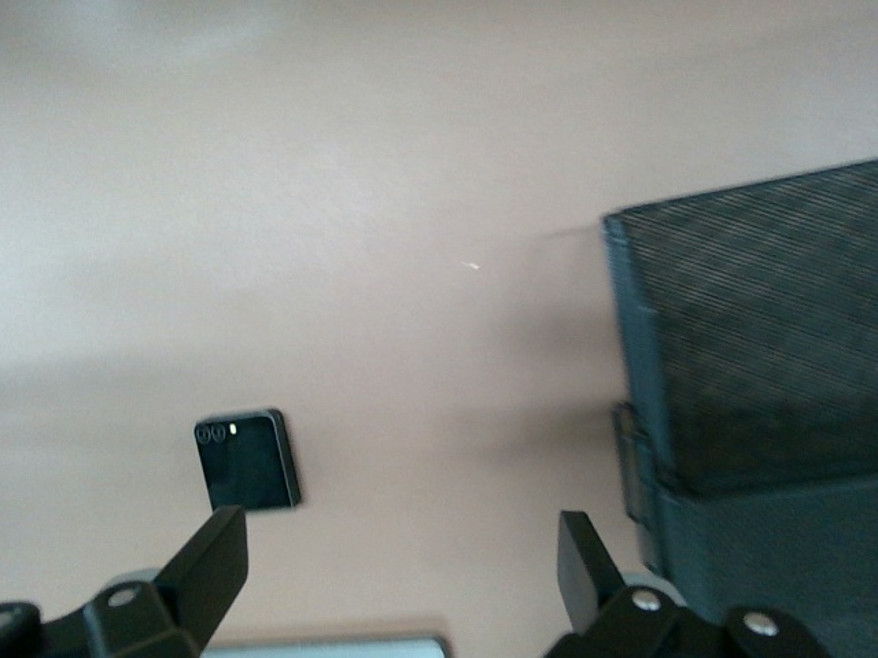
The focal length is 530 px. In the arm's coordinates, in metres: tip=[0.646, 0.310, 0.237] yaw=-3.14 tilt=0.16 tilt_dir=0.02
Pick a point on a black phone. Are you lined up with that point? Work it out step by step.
Black phone: at (244, 453)
Going straight down, the gripper lands at: (476, 373)
Offset right in the picture ~ -0.185 m
Offset up in the picture ~ -0.068 m
Picture right, in the arm's axes = (cos(yaw), sin(yaw)) = (cos(-3.14), sin(-3.14)) = (-1.000, -0.002)
Picture up, in the arm's axes = (-sin(yaw), cos(yaw)) = (0.002, -1.000)
Move = offset right * picture right + offset up * picture up = -0.185 * (-1.000, -0.002) + (-0.068) * (0.002, -1.000) = (0.185, 0.068) m
New position = tip + move = (0.646, 0.310) + (0.185, 0.068) = (0.831, 0.378) m
Length of the move = sqrt(0.185**2 + 0.068**2) = 0.197 m
Lined up (within 0.02 m)? 0.197 >= 0.02, so no
